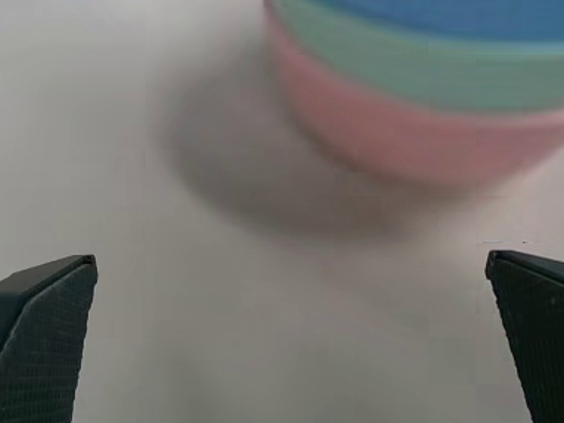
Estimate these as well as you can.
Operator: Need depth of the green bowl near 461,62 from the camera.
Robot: Estimated at 163 mm.
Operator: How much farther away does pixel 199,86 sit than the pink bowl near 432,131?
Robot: Close to 83 mm.
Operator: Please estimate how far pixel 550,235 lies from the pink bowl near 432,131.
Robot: They're about 72 mm apart.
